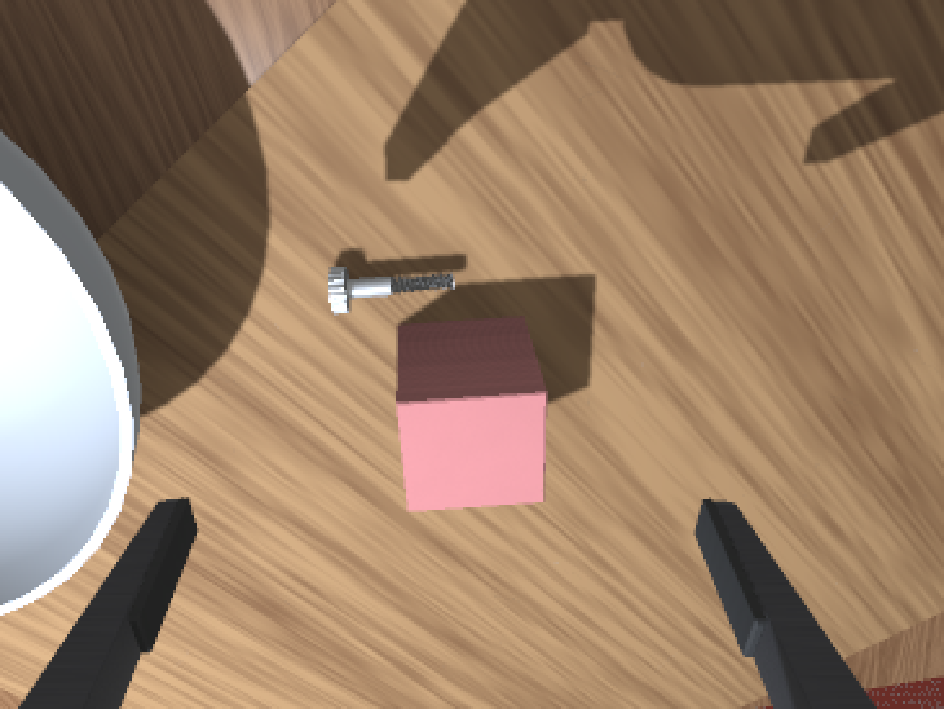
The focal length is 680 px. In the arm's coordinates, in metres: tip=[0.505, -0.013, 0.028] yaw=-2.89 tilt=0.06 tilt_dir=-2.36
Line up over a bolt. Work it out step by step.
Bolt: at (378, 285)
Spot straight below the gripper: (428, 281)
Error right in the image ≈ -0.015 m
Error up in the image ≈ 0.004 m
Image right, in the arm's axes = (cos(yaw), sin(yaw)) = (cos(-2.89), sin(-2.89)) = (-0.969, -0.249)
Image up, in the arm's axes = (-sin(yaw), cos(yaw)) = (0.249, -0.969)
Move = error right × image right + error up × image up = -0.015 × (-0.969, -0.249) + 0.004 × (0.249, -0.969) = (0.016, 0.000) m
New position = tip + move = (0.505, -0.013) + (0.016, 0.000) = (0.521, -0.013) m
Length of the move = √(0.016² + 0.000²) = 0.016 m
Lined up to begin with (within 0.02 m)? 0.016 < 0.02, so yes
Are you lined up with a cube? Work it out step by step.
Cube: at (469, 415)
Spot straight below the gripper: (428, 281)
Error right in the image ≈ 0.010 m
Error up in the image ≈ -0.021 m
Image right, in the arm's axes = (cos(yaw), sin(yaw)) = (cos(-2.89), sin(-2.89)) = (-0.969, -0.249)
Image up, in the arm's axes = (-sin(yaw), cos(yaw)) = (0.249, -0.969)
Move = error right × image right + error up × image up = 0.010 × (-0.969, -0.249) + (-0.021) × (0.249, -0.969) = (-0.015, 0.018) m
New position = tip + move = (0.505, -0.013) + (-0.015, 0.018) = (0.490, 0.005) m
Length of the move = √((-0.015)² + 0.018²) = 0.023 m
Lined up (within 0.02 m)? 0.023 ≥ 0.02, so no
